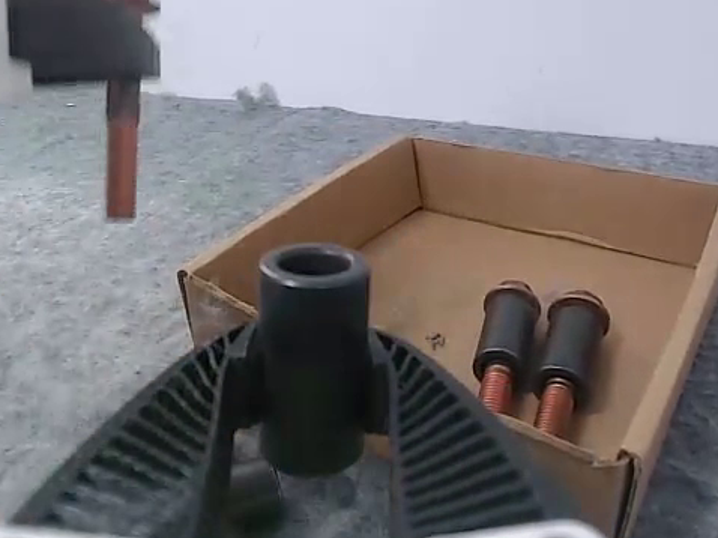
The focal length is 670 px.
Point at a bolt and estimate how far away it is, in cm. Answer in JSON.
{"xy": [512, 308], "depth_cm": 23.5}
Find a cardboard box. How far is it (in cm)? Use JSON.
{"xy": [449, 221], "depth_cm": 32.8}
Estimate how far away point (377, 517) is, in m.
0.183
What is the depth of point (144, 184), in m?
0.409
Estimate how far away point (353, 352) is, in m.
0.108
